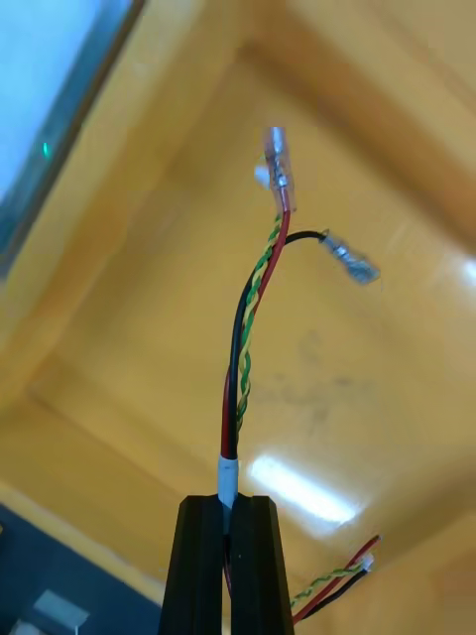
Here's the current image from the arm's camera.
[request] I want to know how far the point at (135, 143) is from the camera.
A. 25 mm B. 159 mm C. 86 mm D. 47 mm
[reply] B
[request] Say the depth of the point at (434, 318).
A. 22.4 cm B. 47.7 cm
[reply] A
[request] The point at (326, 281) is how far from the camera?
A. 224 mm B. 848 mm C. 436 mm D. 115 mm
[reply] A
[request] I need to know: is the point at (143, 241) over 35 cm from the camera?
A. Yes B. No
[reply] B
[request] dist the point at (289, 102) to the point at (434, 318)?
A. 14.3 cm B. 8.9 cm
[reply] A
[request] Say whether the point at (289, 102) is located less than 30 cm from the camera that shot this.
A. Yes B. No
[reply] A
